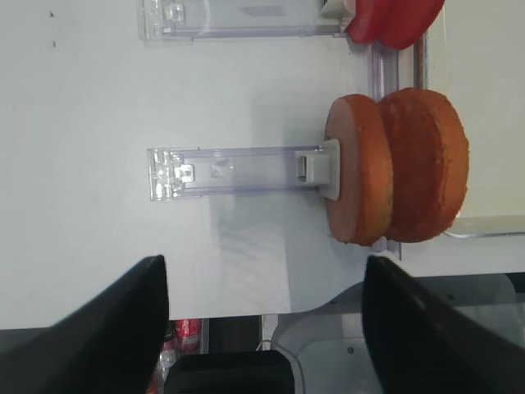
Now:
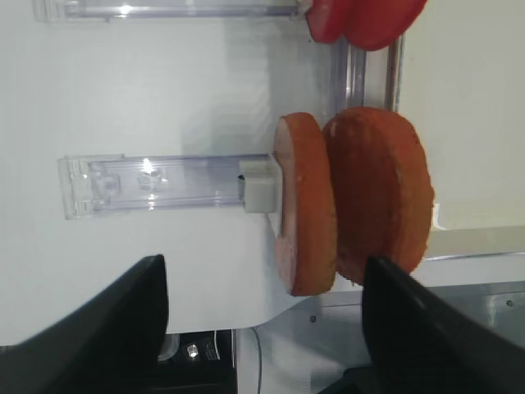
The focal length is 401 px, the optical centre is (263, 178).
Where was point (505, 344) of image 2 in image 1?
on the gripper
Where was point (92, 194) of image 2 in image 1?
[171, 181]
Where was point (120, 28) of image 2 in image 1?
[202, 47]
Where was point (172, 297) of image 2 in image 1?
[234, 278]
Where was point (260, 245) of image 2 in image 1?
[312, 229]
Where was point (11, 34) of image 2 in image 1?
[118, 51]
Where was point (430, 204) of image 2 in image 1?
[466, 150]
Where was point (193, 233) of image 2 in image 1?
[254, 217]
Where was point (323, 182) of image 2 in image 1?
[379, 131]
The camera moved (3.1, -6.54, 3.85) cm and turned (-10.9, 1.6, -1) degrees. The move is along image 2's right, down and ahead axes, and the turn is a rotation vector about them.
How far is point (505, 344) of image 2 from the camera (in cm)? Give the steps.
Match in image 1: it moves with the camera, so can't triangulate
Estimated depth: about 7.4 cm
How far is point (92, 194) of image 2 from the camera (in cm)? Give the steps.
Match in image 1: (171, 181)
Lens distortion: small
With the camera's turn undone = (171, 181) rotated by (10.9, -1.6, 1) degrees = (158, 102)
Parallax in y = 102 - 194 = -92 px
Pixels from centre = 102 - 178 = -76 px
Depth = (focal length * move down - pixels from centre * move ahead) / parallax = (401 * (-6.54) - (-76) * 3.85) / (-92) = (-2622.54 - (-292.6)) / (-92) = -2329.94 / (-92) = 25.3 cm
